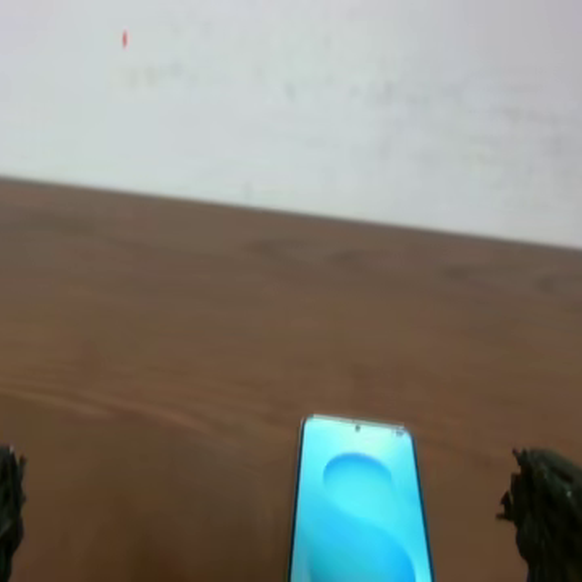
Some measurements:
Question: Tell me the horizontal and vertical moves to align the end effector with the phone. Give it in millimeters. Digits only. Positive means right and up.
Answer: (49, -153)

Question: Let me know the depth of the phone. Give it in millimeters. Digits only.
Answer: 266

